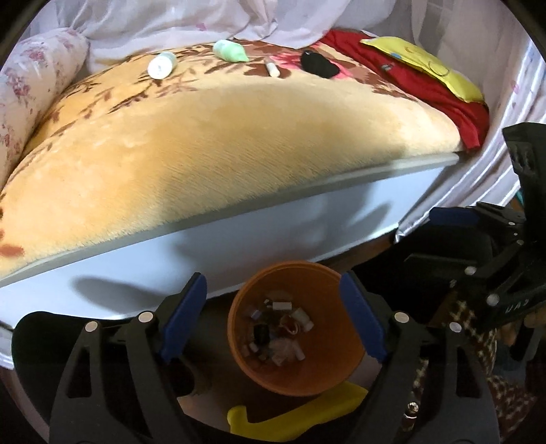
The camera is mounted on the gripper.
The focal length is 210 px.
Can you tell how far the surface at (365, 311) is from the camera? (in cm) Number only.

8

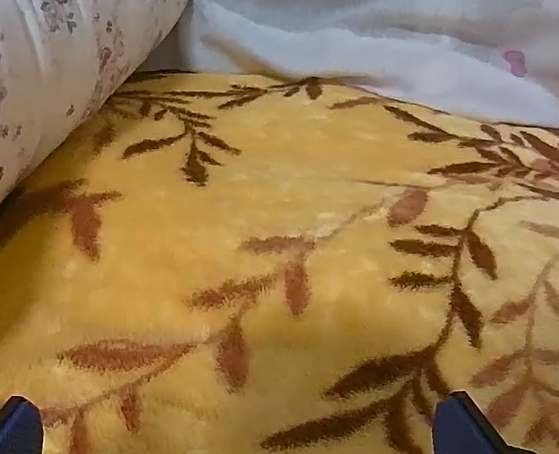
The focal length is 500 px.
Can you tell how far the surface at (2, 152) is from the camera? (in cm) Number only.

26

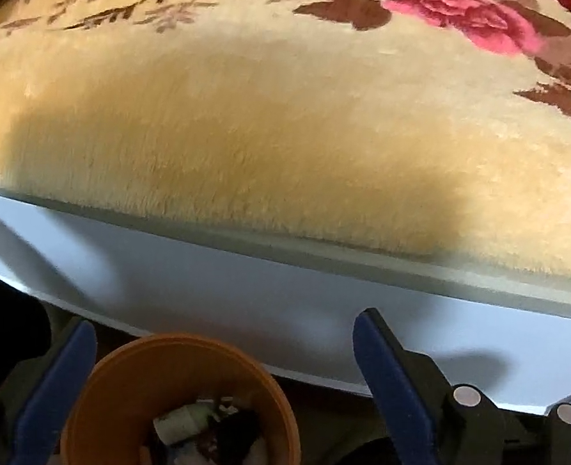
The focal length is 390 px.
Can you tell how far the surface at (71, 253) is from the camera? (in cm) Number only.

41

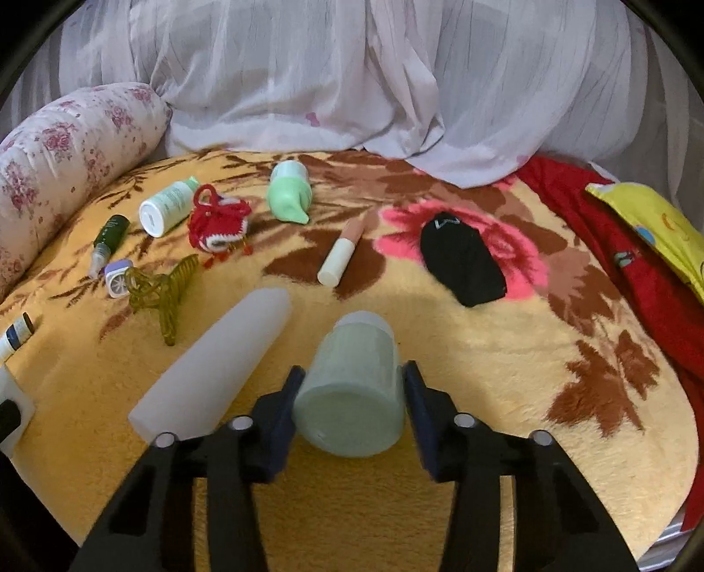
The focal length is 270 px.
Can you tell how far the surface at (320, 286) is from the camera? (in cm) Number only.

21

